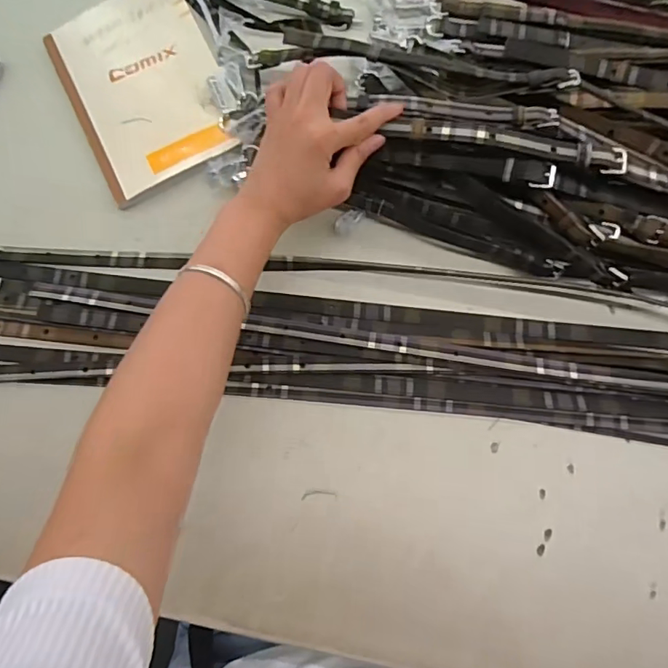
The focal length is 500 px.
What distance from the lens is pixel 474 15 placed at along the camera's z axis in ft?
1.610

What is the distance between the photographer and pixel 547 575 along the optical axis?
0.417 metres

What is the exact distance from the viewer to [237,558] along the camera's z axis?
0.413 meters

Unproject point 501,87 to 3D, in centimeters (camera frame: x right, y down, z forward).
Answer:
(14.2, -21.0, 43.2)

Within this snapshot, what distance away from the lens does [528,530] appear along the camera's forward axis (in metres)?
0.425

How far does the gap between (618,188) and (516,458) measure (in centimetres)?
24.5

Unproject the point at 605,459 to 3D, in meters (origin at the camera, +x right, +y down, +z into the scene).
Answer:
(0.228, 0.106, 0.432)

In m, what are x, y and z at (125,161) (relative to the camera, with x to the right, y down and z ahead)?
(-0.206, -0.168, 0.475)

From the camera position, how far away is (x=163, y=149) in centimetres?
47.7

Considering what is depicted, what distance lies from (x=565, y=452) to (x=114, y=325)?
1.364 ft

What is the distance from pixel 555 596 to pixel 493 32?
1.659ft

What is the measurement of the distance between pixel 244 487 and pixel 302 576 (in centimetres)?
8.8

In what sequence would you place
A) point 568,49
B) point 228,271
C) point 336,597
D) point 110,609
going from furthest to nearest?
point 568,49
point 336,597
point 228,271
point 110,609

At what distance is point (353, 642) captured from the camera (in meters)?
0.401

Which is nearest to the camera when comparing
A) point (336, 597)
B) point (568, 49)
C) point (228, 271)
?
point (228, 271)

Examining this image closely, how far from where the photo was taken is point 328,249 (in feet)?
1.541

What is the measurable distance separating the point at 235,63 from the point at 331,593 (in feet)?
1.625

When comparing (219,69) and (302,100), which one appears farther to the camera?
(219,69)

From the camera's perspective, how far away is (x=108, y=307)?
44.9cm

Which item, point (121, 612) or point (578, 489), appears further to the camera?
point (578, 489)

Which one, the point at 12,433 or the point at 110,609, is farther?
the point at 12,433

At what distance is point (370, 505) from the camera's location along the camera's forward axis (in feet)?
1.402

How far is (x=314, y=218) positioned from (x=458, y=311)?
0.517ft
